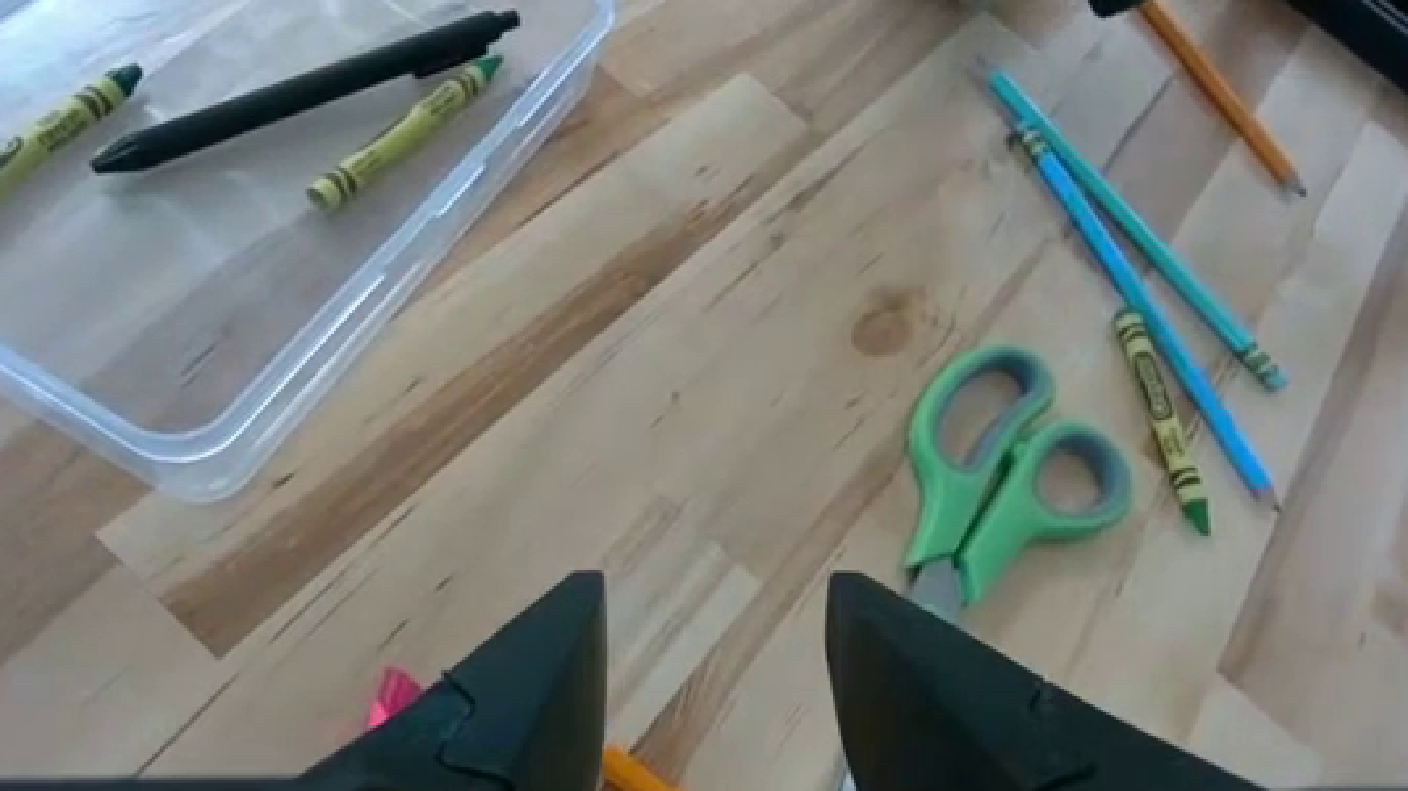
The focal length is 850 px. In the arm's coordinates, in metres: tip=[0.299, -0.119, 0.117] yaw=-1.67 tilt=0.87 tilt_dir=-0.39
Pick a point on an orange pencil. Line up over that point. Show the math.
Orange pencil: at (629, 776)
Where the gripper would land: (539, 753)
Gap right in the picture ≈ 0.022 m
Gap up in the picture ≈ -0.005 m
Picture right, in the arm's axes = (cos(yaw), sin(yaw)) = (cos(-1.67), sin(-1.67)) = (-0.099, -0.995)
Picture up, in the arm's axes = (-sin(yaw), cos(yaw)) = (0.995, -0.099)
Move = gap right × picture right + gap up × picture up = 0.022 × (-0.099, -0.995) + (-0.005) × (0.995, -0.099) = (-0.007, -0.021) m
New position = tip + move = (0.299, -0.119) + (-0.007, -0.021) = (0.292, -0.140) m
Length of the move = √((-0.007)² + (-0.021)²) = 0.022 m
Lined up already (within 0.02 m)? 0.022 ≥ 0.02, so no
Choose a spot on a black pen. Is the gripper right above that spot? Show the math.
Black pen: at (447, 45)
Where the gripper would land: (539, 753)
Gap right in the picture ≈ -0.049 m
Gap up in the picture ≈ 0.223 m
Picture right, in the arm's axes = (cos(yaw), sin(yaw)) = (cos(-1.67), sin(-1.67)) = (-0.099, -0.995)
Picture up, in the arm's axes = (-sin(yaw), cos(yaw)) = (0.995, -0.099)
Move = gap right × picture right + gap up × picture up = -0.049 × (-0.099, -0.995) + 0.223 × (0.995, -0.099) = (0.227, 0.027) m
New position = tip + move = (0.299, -0.119) + (0.227, 0.027) = (0.526, -0.092) m
Length of the move = √(0.227² + 0.027²) = 0.229 m
Lined up (within 0.02 m)? 0.229 ≥ 0.02, so no
